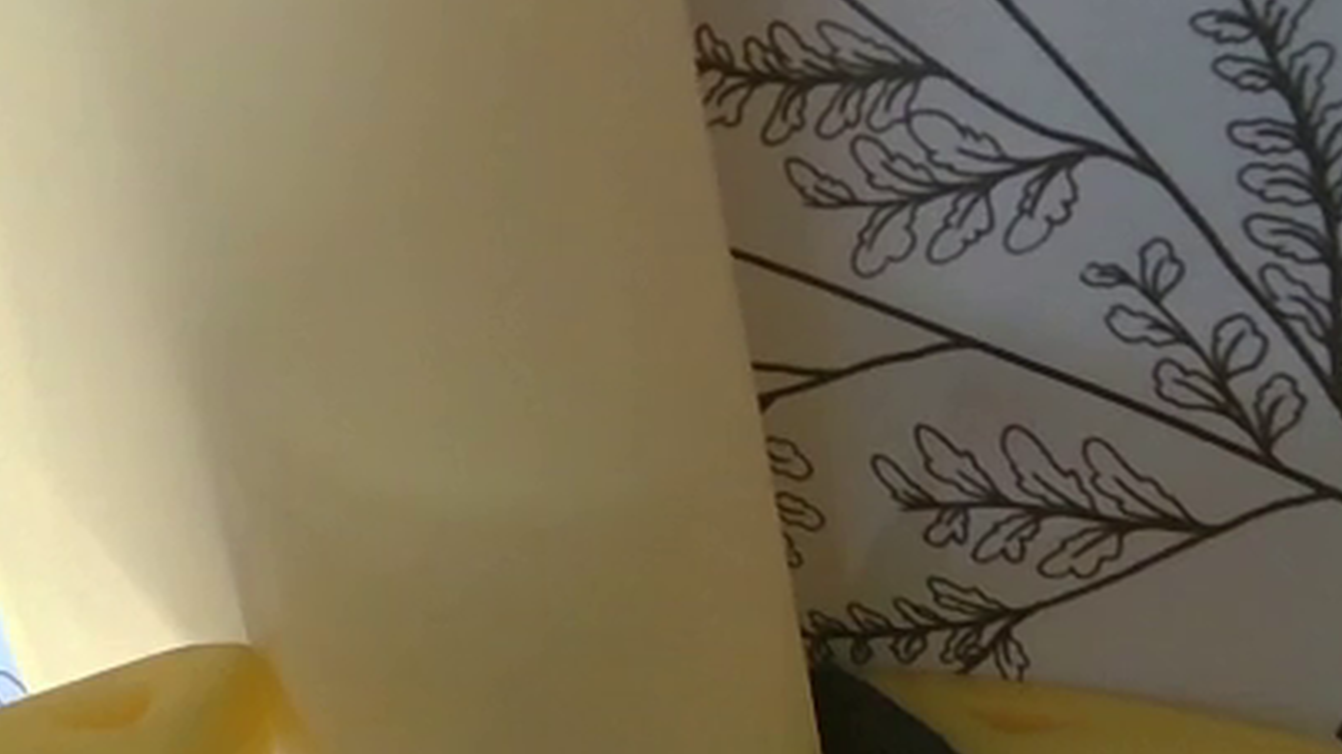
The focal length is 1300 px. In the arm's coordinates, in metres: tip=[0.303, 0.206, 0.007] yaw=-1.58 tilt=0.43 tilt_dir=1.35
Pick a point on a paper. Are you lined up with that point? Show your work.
Paper: at (220, 4)
Going straight down, the gripper lands at: (574, 695)
Offset right in the image ≈ -0.020 m
Offset up in the image ≈ 0.050 m
Image right, in the arm's axes = (cos(yaw), sin(yaw)) = (cos(-1.58), sin(-1.58)) = (-0.009, -1.000)
Image up, in the arm's axes = (-sin(yaw), cos(yaw)) = (1.000, -0.009)
Move = offset right · image right + offset up · image up = -0.020 · (-0.009, -1.000) + 0.050 · (1.000, -0.009) = (0.050, 0.020) m
Target = tip + move = (0.303, 0.206) + (0.050, 0.020) = (0.353, 0.226) m
Length of the move = √(0.050² + 0.020²) = 0.054 m
Lined up (within 0.02 m)? 0.054 ≥ 0.02, so no
